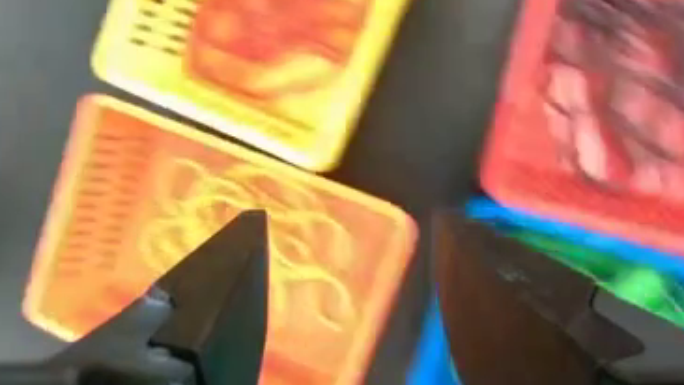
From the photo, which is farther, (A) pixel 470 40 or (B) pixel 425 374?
(A) pixel 470 40

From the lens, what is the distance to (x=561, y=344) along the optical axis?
0.222 feet

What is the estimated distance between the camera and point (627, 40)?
0.273 m

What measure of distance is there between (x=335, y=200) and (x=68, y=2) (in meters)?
0.186

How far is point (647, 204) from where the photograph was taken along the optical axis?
0.272 m

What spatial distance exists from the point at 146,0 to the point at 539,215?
0.189 metres

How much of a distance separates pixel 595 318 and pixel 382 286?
18.0cm

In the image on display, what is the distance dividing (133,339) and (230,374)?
0.055 ft

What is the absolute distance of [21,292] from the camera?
13.36 inches

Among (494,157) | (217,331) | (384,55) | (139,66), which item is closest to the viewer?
(217,331)

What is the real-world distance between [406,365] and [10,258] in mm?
229

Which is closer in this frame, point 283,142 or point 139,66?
point 283,142

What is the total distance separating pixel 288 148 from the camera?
0.248m

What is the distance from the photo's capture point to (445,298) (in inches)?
3.94

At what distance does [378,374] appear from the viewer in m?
0.308

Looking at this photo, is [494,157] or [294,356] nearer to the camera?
[494,157]

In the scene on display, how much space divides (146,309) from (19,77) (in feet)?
1.035

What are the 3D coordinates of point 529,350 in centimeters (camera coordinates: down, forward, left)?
(1.8, 7.5, -2.2)

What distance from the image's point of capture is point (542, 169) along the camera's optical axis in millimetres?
283

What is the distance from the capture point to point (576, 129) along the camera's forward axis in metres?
0.280

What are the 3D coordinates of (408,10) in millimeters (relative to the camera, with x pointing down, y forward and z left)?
(-88, 291, -31)

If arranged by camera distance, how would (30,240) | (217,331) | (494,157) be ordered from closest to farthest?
(217,331) < (494,157) < (30,240)

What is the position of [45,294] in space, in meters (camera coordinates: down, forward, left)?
(0.048, 0.278, 0.139)
